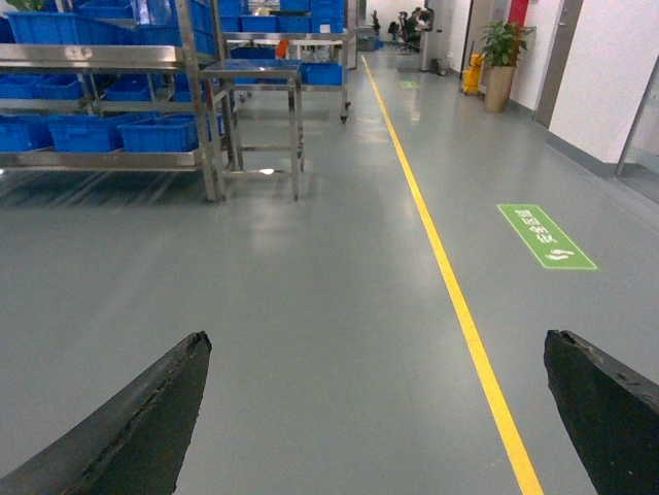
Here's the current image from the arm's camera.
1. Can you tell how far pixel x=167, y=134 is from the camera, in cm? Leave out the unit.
229.5
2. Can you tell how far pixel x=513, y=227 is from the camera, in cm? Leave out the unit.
238.1
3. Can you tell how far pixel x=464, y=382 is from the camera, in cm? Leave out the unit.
138.2
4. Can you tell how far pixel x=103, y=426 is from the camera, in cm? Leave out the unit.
6.8
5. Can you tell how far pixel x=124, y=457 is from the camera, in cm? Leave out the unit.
6.5
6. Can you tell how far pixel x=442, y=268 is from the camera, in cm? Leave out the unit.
198.1
